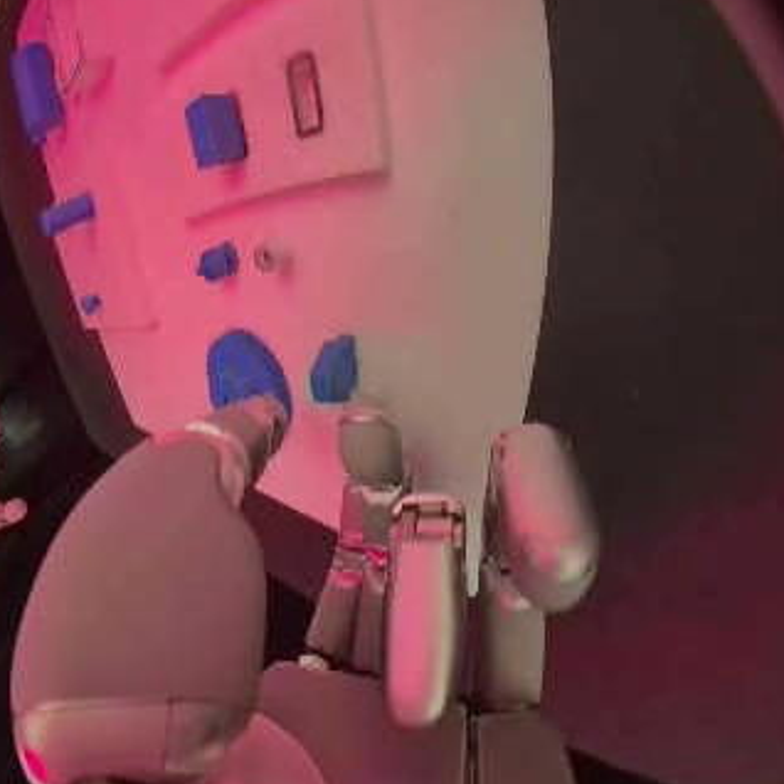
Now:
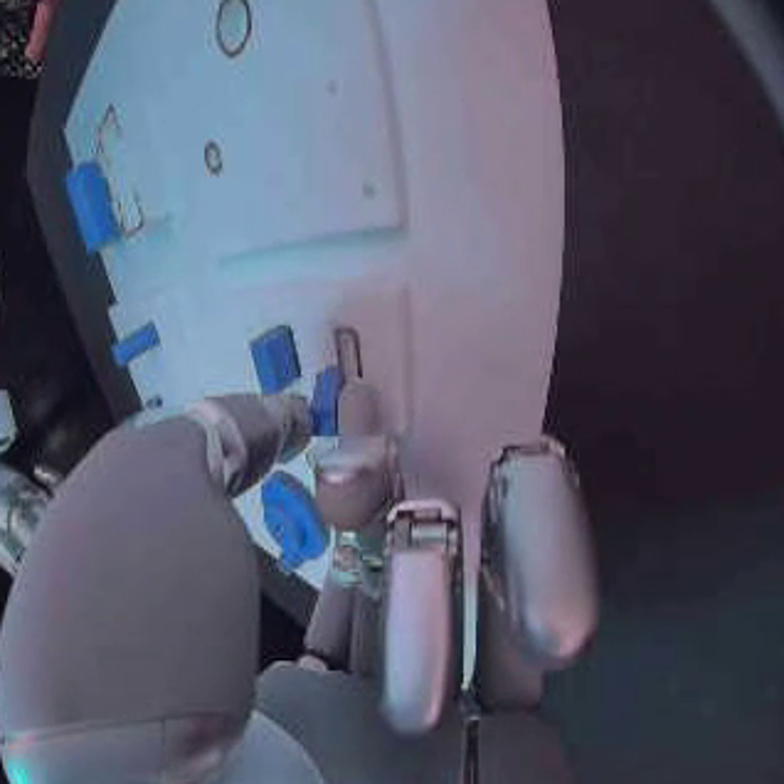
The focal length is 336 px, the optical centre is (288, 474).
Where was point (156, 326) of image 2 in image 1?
[93, 196]
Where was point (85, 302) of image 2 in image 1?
[26, 224]
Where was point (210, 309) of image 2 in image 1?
[147, 140]
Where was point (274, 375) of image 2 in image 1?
[209, 146]
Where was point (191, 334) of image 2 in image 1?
[125, 185]
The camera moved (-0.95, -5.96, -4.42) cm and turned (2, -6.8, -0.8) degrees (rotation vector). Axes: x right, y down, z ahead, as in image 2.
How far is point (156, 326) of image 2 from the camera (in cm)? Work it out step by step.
Same point in image 1: (93, 196)
Lens distortion: too large to triangulate
Depth by eye ≈ 25.6 cm
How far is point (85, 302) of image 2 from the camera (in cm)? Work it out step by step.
Same point in image 1: (26, 224)
Lens distortion: too large to triangulate
Depth by eye ≈ 41.0 cm
